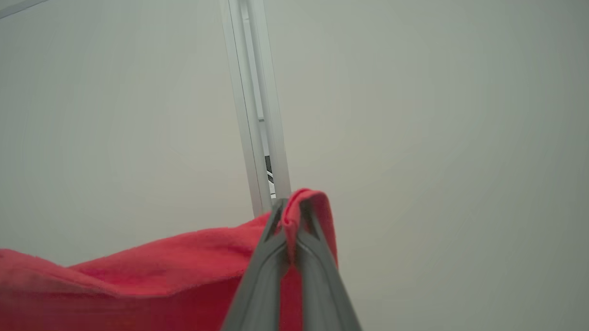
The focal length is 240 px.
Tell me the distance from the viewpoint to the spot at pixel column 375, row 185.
around 42.0 centimetres
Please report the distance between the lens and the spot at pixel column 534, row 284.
around 36.5 centimetres
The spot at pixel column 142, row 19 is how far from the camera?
around 46.0 centimetres
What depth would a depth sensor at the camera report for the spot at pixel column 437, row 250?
around 39.8 centimetres
